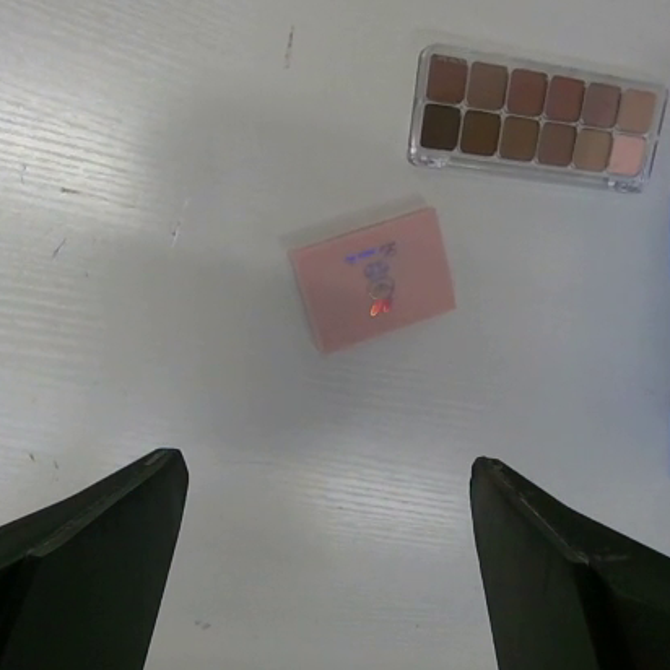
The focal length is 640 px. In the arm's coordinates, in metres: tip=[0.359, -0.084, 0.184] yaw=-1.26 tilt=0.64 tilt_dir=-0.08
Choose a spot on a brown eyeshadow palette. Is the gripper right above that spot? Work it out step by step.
Brown eyeshadow palette: pixel (537, 140)
Where the gripper would land: (239, 330)
Error right in the picture ≈ 0.147 m
Error up in the picture ≈ 0.090 m
Picture right, in the arm's axes = (cos(yaw), sin(yaw)) = (cos(-1.26), sin(-1.26)) = (0.306, -0.952)
Picture up, in the arm's axes = (-sin(yaw), cos(yaw)) = (0.952, 0.306)
Move = error right × picture right + error up × picture up = 0.147 × (0.306, -0.952) + 0.090 × (0.952, 0.306) = (0.131, -0.112) m
Goal = tip + move = (0.359, -0.084) + (0.131, -0.112) = (0.490, -0.196) m
Length of the move = √(0.131² + (-0.112)²) = 0.172 m
Lined up (within 0.02 m)? 0.172 ≥ 0.02, so no
